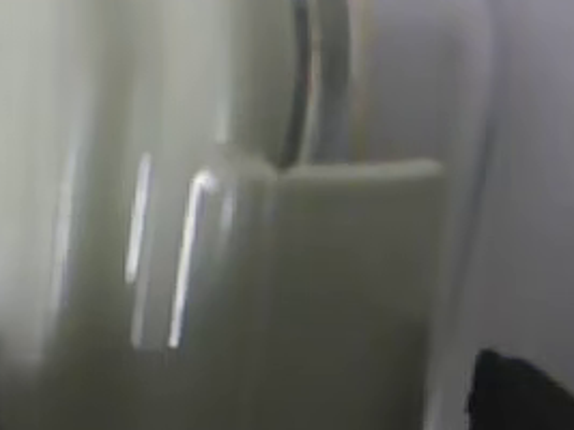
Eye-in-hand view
Tell me how far into the scene the box at (136, 274) sits, measured from the camera. Use centimeters. Answer: It's 9.0 centimeters away.
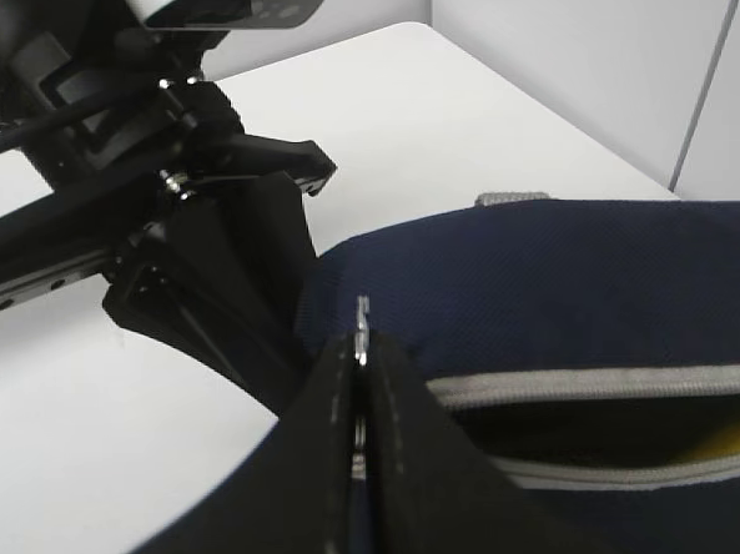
Tell me how far into the scene the spot at (251, 119) sits, measured from the camera. Use centimeters. Answer: It's 62.9 centimeters away.
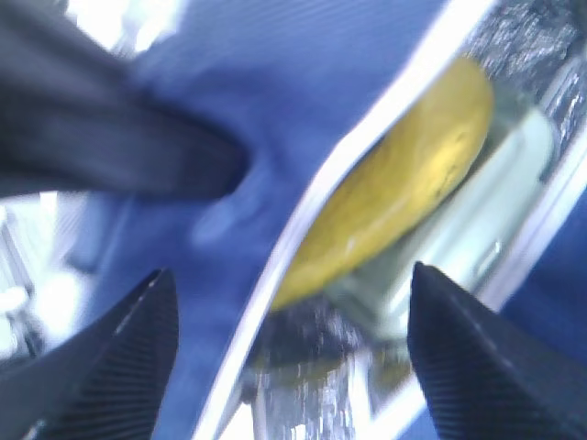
Tell me how far into the scene the spot at (552, 416) sits, measured from the camera. Use centimeters. Answer: It's 5.9 centimeters away.
